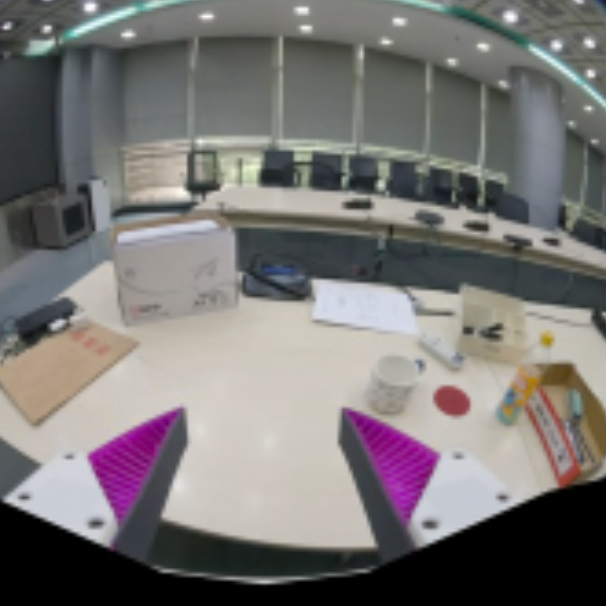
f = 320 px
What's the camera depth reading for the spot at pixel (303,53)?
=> roughly 4.12 metres
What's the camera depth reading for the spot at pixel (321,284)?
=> roughly 1.01 metres
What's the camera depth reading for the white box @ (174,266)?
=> roughly 0.74 metres
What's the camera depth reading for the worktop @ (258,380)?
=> roughly 0.64 metres
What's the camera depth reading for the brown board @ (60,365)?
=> roughly 0.57 metres
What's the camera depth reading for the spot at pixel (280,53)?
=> roughly 4.07 metres
